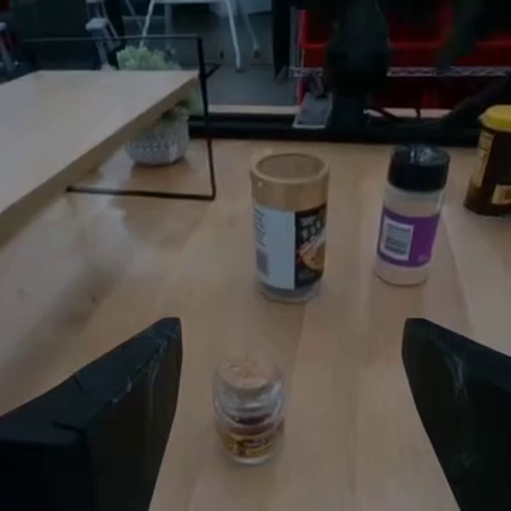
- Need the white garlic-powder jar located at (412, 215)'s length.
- approximately 4.5 in
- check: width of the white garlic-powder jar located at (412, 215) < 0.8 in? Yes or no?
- no
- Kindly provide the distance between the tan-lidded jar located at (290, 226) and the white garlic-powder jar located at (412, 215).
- approximately 3.9 in
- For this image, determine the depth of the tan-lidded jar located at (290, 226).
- approximately 13.3 in
